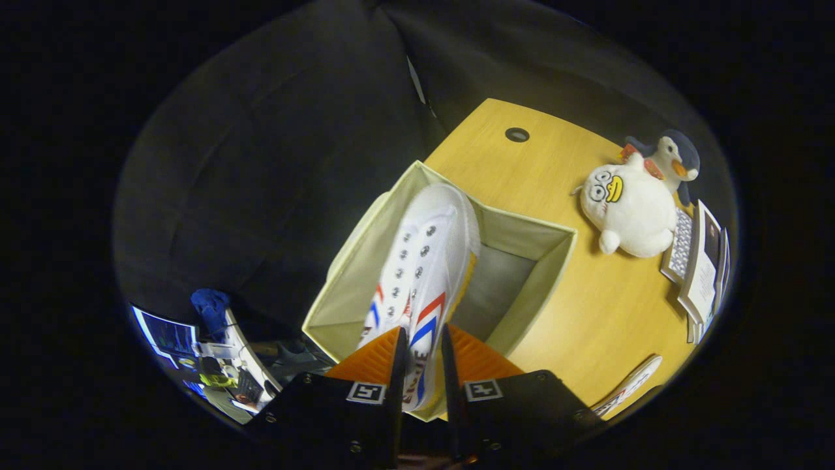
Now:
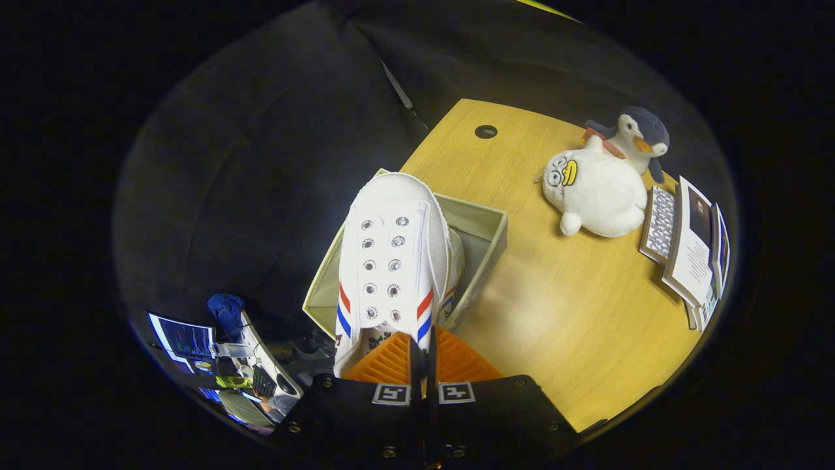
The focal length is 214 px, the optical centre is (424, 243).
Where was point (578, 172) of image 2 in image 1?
[624, 190]
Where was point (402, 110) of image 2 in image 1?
[417, 102]
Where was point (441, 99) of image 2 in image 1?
[464, 95]
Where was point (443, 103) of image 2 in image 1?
[466, 100]
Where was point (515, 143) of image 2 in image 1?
[548, 151]
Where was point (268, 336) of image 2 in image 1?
[253, 336]
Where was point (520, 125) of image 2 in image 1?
[551, 131]
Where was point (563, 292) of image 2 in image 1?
[592, 312]
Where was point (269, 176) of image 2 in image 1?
[267, 163]
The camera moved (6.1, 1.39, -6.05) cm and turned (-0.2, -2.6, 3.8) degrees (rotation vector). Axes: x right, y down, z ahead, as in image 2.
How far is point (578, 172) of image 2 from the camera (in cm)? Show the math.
Match in image 1: (624, 190)
Lens distortion: too large to triangulate
Depth by eye ~ 25.2 cm
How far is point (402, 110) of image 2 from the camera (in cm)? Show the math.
Match in image 1: (417, 102)
Lens distortion: too large to triangulate
Depth by eye ~ 76.8 cm
